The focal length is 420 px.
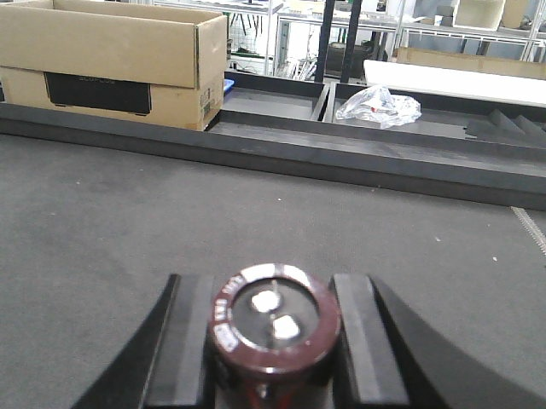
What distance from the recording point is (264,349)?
0.085 m

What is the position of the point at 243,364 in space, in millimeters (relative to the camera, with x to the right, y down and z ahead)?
(-5, 34, 82)

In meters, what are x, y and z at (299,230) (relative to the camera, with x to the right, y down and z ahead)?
(0.050, 0.071, 0.761)

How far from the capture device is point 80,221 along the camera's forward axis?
73.8cm

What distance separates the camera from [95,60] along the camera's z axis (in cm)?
92.2

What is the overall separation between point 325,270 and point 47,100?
0.763 m

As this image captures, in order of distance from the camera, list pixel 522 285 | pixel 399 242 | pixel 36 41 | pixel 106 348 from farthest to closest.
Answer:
pixel 36 41 > pixel 399 242 > pixel 522 285 > pixel 106 348

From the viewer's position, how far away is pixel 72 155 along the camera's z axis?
95.4cm

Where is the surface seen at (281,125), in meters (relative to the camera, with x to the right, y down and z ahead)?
(0.030, -0.182, 1.167)

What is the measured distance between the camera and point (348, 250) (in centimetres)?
71.8

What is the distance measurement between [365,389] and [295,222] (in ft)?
2.317

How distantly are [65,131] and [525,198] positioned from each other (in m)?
1.024

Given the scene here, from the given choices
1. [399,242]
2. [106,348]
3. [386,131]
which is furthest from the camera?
[386,131]

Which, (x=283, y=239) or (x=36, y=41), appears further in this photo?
(x=36, y=41)

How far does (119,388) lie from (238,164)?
2.914 feet

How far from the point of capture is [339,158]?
90.3 cm

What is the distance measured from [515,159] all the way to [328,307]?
117.6cm

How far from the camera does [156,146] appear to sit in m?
0.972

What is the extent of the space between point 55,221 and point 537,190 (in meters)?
0.917

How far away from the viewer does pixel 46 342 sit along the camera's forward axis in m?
0.513

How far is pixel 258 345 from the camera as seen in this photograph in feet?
0.281

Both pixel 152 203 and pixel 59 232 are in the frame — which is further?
pixel 152 203
